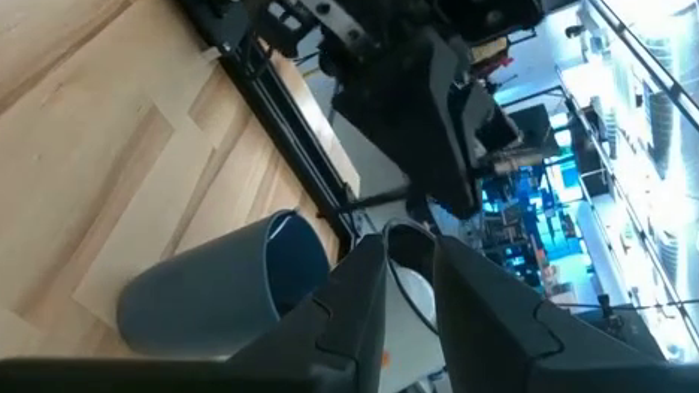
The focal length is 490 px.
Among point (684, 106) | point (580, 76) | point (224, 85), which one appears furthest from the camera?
point (580, 76)

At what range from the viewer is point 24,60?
0.31m

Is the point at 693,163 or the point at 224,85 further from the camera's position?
the point at 693,163

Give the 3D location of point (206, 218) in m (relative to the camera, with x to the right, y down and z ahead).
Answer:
(-0.124, 0.020, 0.429)

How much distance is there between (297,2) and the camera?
0.20m

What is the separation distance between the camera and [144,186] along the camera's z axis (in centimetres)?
37.1

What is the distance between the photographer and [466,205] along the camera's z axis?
20.7 cm

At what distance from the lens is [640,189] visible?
4.47m

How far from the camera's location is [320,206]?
0.65 metres

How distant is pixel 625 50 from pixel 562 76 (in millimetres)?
598

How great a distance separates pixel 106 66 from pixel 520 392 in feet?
1.28

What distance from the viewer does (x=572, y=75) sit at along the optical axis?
15.191 feet

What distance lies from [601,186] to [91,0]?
4.95 metres

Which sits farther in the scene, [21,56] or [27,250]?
[21,56]

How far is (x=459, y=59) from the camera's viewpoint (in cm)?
25.3

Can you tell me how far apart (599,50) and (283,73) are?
15.834 feet

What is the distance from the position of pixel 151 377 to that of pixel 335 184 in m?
0.65

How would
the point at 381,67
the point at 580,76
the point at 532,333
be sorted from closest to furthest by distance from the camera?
the point at 532,333, the point at 381,67, the point at 580,76

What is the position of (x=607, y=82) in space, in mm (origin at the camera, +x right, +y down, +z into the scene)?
(2492, -1096, 4549)

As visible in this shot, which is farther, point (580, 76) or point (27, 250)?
point (580, 76)

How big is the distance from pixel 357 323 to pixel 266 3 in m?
0.17

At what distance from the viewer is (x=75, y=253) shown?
303mm

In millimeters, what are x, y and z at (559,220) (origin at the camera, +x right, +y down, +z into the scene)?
(2052, 234, 4628)
